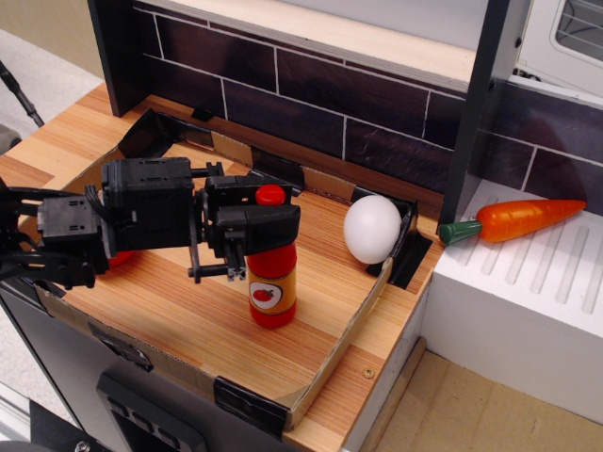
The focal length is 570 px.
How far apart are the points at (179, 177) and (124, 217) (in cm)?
3.6
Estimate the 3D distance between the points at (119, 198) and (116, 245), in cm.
3.3
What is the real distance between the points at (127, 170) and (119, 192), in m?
0.016
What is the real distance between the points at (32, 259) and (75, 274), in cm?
2.8
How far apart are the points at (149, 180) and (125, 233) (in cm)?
3.4
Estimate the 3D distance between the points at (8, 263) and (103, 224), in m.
0.052
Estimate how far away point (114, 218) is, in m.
0.307
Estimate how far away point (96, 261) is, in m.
0.332
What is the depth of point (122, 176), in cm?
30.4
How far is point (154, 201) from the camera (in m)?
0.306
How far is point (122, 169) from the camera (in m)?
0.309
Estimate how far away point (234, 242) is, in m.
0.320
